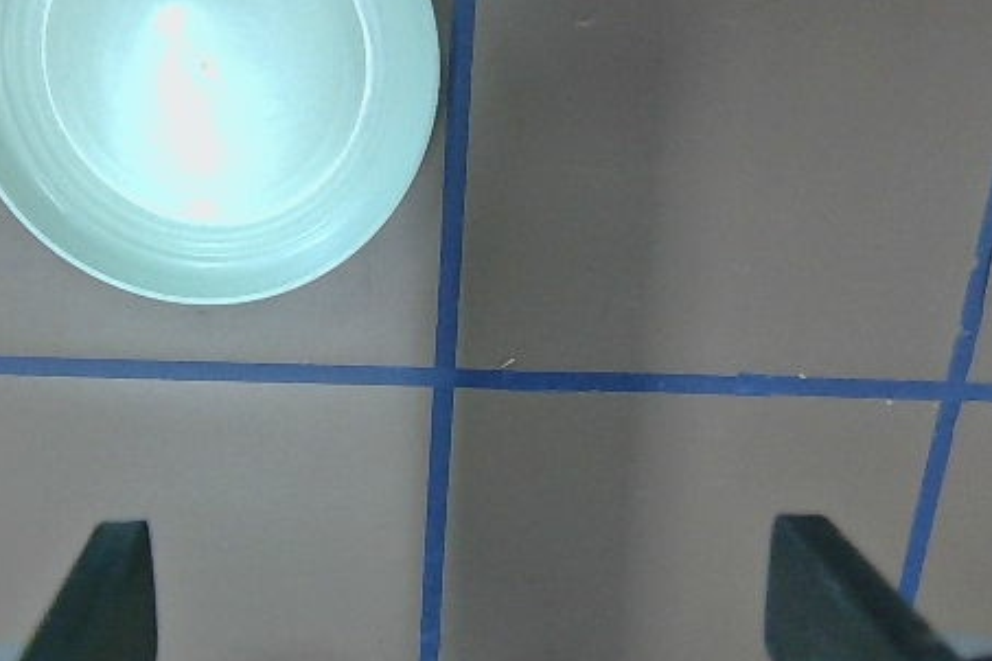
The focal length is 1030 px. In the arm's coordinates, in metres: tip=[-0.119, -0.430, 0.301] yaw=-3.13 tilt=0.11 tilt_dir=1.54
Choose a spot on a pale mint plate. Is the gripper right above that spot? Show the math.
Pale mint plate: pixel (195, 58)
Where the gripper would land: (428, 160)
Gap right in the picture: about -0.096 m
Gap up in the picture: about 0.047 m
Picture right, in the arm's axes = (cos(yaw), sin(yaw)) = (cos(-3.13), sin(-3.13)) = (-1.000, -0.012)
Picture up, in the arm's axes = (-sin(yaw), cos(yaw)) = (0.012, -1.000)
Move = gap right * picture right + gap up * picture up = -0.096 * (-1.000, -0.012) + 0.047 * (0.012, -1.000) = (0.097, -0.046) m
New position = tip + move = (-0.119, -0.430) + (0.097, -0.046) = (-0.022, -0.476) m
Length of the move = sqrt(0.097^2 + (-0.046)^2) = 0.107 m
Lined up (within 0.02 m)? 0.107 >= 0.02, so no
